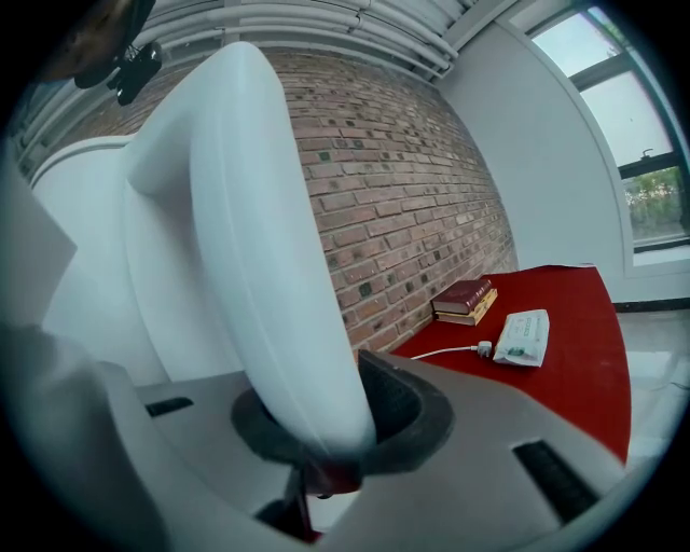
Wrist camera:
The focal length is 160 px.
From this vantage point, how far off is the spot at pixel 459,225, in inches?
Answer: 28 inches or so.
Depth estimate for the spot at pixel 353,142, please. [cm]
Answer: 53 centimetres or so.
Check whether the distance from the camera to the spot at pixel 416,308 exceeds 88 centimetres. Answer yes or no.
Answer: No.
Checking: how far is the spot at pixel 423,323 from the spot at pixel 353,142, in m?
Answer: Straight line: 0.75 metres.
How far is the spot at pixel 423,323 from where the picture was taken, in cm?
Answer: Roughly 58 centimetres from the viewpoint.
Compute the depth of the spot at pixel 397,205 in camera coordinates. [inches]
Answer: I'd estimate 23 inches.
